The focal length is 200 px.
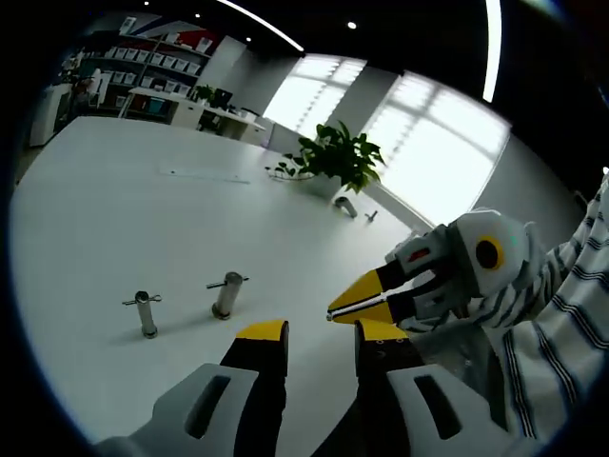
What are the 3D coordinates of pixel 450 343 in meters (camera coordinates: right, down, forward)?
(0.203, 0.169, 0.228)

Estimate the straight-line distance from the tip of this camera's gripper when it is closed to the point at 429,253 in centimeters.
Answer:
11.2

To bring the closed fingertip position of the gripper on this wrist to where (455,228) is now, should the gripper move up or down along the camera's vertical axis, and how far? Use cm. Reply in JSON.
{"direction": "up", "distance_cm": 6.2}

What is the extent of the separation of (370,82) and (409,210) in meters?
1.998

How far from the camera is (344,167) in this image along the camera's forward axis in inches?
33.33

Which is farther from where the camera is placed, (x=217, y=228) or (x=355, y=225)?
(x=355, y=225)

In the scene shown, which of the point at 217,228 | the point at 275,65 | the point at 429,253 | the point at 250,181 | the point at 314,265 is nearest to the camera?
the point at 429,253

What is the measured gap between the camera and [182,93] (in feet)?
9.208

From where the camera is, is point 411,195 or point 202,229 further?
point 411,195

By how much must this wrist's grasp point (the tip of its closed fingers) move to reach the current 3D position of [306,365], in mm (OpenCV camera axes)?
(-18, 107, 100)

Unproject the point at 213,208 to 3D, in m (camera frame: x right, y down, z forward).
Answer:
(-0.220, -0.051, 0.382)

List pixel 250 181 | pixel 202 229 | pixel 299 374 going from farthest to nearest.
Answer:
pixel 250 181 → pixel 202 229 → pixel 299 374

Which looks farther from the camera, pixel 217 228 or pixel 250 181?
pixel 250 181

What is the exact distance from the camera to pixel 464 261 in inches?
5.59

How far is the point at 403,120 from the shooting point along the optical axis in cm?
220.3

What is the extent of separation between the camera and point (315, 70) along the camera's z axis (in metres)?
2.963

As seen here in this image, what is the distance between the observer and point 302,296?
0.321 metres

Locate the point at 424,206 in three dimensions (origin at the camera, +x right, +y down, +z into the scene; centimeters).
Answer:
(127.9, -32.6, 218.6)

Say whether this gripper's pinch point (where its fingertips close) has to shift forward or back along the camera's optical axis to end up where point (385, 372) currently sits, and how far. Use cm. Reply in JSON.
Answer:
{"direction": "back", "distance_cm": 5.6}

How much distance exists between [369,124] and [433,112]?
912 millimetres

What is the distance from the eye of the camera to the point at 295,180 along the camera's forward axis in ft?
3.018

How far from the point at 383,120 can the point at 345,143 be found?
6.632 ft

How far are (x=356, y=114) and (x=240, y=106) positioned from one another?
332.6cm

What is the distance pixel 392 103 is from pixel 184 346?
3077 mm

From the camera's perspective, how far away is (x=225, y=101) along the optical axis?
2698 millimetres

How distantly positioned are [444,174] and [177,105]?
351.1 cm

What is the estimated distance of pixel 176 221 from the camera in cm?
28.7
